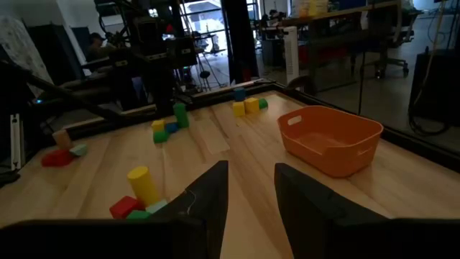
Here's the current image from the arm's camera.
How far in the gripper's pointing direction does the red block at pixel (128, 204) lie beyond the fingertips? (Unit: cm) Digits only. 17
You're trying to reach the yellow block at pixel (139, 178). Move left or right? left
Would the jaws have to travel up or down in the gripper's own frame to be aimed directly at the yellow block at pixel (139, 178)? down
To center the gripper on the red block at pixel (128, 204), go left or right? left
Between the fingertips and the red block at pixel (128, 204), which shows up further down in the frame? the red block at pixel (128, 204)
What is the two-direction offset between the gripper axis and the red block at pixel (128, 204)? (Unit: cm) left by 15 and down by 15
